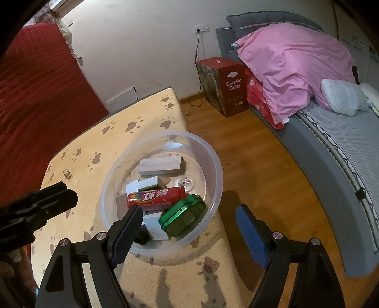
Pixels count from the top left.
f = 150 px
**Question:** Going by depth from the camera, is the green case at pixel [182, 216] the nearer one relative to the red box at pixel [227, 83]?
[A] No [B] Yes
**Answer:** [B]

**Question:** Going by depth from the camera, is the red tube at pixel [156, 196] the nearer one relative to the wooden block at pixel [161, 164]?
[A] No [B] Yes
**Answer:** [B]

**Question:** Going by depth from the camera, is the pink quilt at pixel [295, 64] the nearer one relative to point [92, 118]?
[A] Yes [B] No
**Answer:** [A]

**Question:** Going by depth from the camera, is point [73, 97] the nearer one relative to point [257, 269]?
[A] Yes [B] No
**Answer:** [B]

